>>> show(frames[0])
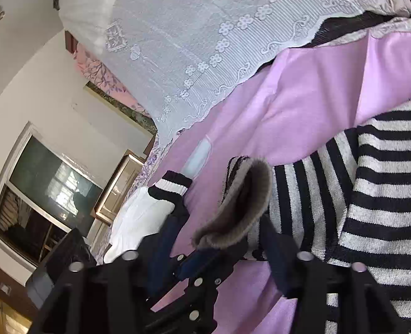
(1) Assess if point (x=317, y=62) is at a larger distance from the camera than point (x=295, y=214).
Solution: Yes
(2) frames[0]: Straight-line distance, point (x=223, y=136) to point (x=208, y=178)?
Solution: ~114 millimeters
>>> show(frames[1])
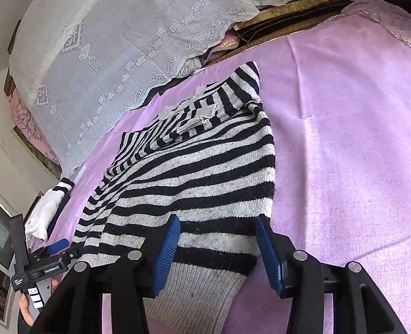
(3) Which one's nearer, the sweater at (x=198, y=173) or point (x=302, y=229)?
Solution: Point (x=302, y=229)
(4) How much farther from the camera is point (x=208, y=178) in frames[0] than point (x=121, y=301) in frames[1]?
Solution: 354 millimeters
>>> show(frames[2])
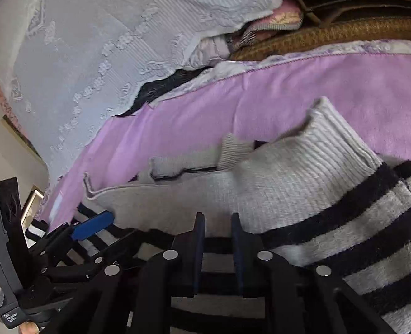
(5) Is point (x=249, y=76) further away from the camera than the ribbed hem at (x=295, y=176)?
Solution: Yes
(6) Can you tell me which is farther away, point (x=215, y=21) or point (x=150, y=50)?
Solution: Point (x=150, y=50)
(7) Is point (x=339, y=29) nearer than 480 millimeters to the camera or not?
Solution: Yes
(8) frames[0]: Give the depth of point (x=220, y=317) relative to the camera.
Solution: ~179 millimeters
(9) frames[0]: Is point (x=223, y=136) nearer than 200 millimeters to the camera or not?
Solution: No
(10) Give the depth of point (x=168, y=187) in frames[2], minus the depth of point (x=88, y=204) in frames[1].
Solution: -176 millimeters
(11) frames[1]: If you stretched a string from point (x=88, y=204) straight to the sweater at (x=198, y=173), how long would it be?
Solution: ~309 millimeters
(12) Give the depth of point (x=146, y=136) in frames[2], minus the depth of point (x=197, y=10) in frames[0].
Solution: -93 millimeters
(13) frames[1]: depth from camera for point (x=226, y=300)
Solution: ~98 millimeters
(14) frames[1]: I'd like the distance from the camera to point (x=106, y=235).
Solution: ~215 millimeters
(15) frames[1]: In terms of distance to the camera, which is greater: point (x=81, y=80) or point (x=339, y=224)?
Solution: Point (x=81, y=80)
